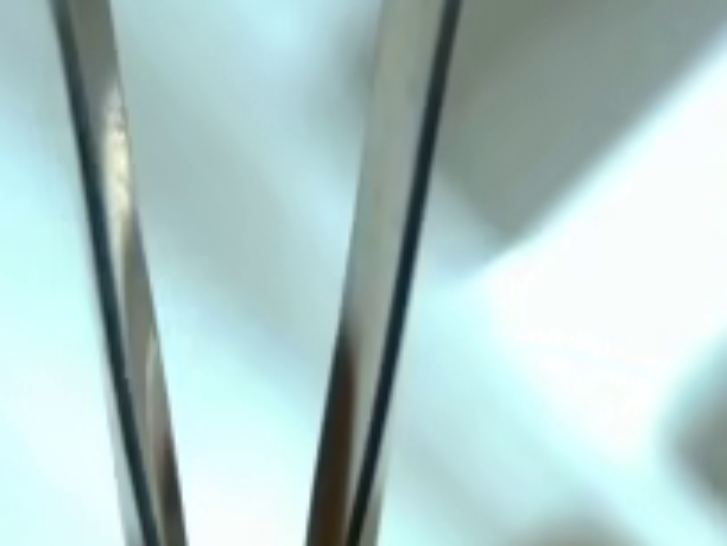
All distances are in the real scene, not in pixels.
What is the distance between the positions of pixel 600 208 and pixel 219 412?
8.6 centimetres

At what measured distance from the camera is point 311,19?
0.214 metres

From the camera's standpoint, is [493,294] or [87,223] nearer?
[493,294]

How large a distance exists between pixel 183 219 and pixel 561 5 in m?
0.079

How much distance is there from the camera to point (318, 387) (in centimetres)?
23.0

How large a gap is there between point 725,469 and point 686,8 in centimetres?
10.1

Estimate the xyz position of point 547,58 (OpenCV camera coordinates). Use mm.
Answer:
(32, -38, 208)

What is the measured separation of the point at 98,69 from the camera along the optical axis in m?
0.208

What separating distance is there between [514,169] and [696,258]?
2.49 inches

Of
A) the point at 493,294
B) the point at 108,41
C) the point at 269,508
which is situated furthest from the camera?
the point at 269,508

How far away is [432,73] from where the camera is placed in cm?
22.1

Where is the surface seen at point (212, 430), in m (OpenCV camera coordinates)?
(-0.030, 0.031, 0.227)

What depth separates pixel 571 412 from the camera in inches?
9.48

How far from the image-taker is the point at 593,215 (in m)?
0.184

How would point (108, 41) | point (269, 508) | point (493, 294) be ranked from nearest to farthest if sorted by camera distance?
point (493, 294) < point (108, 41) < point (269, 508)

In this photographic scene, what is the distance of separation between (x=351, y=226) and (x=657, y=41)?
0.065 metres

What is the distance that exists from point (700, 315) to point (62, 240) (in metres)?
0.129

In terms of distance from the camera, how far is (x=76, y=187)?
0.693 feet

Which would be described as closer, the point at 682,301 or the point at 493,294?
the point at 493,294

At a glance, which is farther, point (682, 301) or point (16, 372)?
point (682, 301)

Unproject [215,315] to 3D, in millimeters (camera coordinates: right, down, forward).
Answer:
(-29, 8, 222)

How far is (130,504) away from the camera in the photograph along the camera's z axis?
22.5 centimetres

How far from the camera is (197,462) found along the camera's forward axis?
0.746ft
